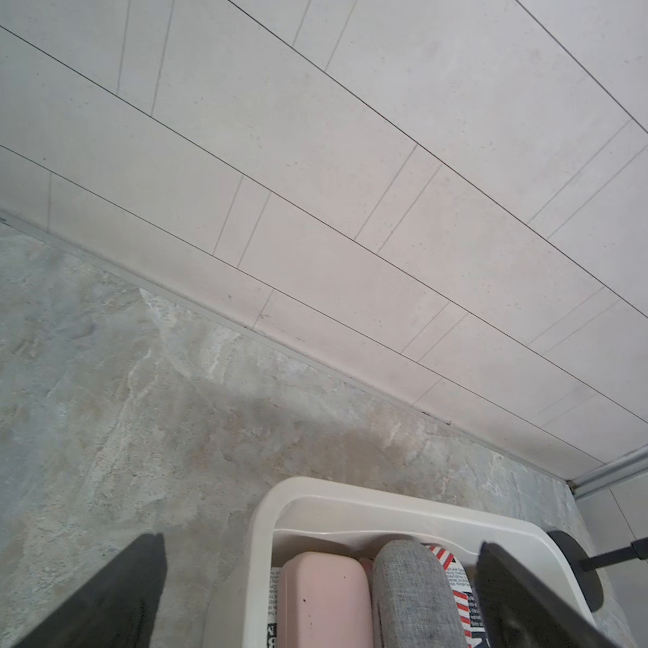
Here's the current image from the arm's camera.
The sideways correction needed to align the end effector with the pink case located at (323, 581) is 0.1 cm left.
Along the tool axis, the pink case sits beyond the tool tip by 9.3 cm.
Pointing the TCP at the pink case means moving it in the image down.
